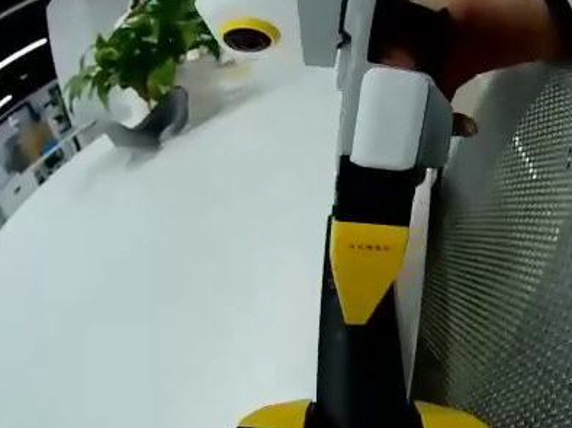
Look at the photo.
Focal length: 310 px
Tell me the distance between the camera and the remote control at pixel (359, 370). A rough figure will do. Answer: 11 centimetres from the camera.
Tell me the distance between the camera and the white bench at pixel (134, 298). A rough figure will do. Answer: 21 centimetres from the camera.
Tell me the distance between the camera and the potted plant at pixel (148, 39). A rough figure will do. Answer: 45 centimetres from the camera.
